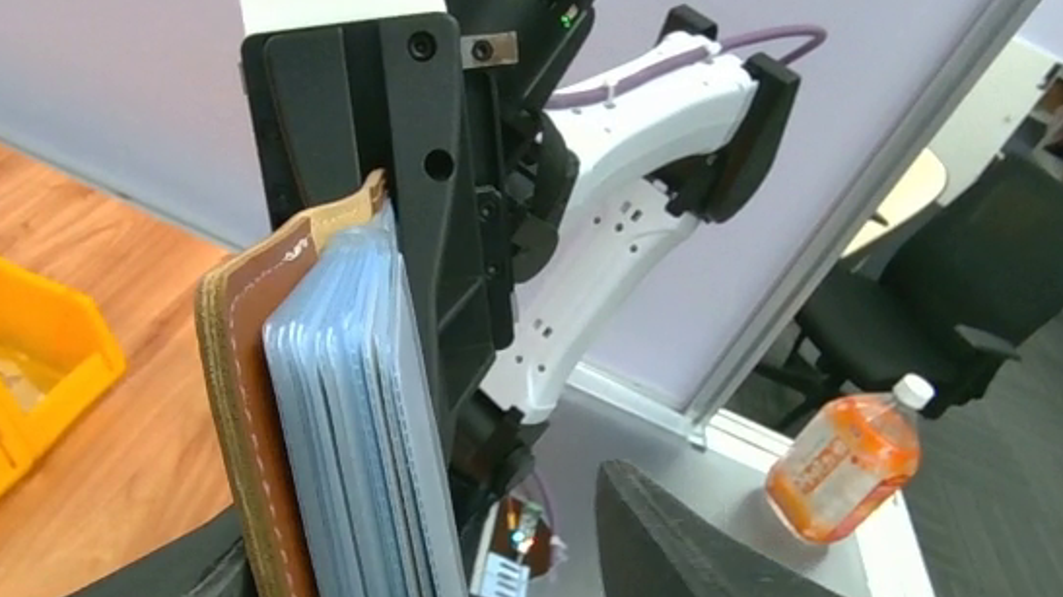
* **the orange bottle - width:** 10.3 cm
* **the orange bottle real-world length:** 20.0 cm
